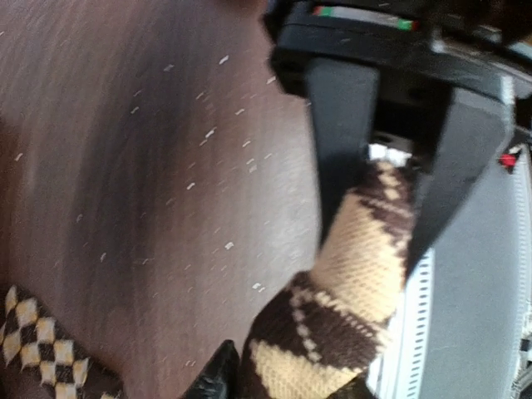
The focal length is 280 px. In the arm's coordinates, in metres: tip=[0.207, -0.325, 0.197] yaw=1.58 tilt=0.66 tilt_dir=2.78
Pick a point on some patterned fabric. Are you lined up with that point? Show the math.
Patterned fabric: at (45, 344)
Spot straight below the gripper: (276, 353)
Gap right in the picture ≈ -0.198 m
Gap up in the picture ≈ -0.069 m, ignoring height (the point only appears above the landing spot because of the viewpoint)
Picture right, in the arm's axes = (cos(yaw), sin(yaw)) = (cos(1.58), sin(1.58)) = (-0.009, 1.000)
Picture up, in the arm's axes = (-sin(yaw), cos(yaw)) = (-1.000, -0.009)
Move = gap right × picture right + gap up × picture up = -0.198 × (-0.009, 1.000) + (-0.069) × (-1.000, -0.009) = (0.071, -0.197) m
New position = tip + move = (0.207, -0.325) + (0.071, -0.197) = (0.278, -0.522) m
Length of the move = √(0.071² + (-0.197)²) = 0.209 m
Lined up (within 0.02 m)? 0.209 ≥ 0.02, so no
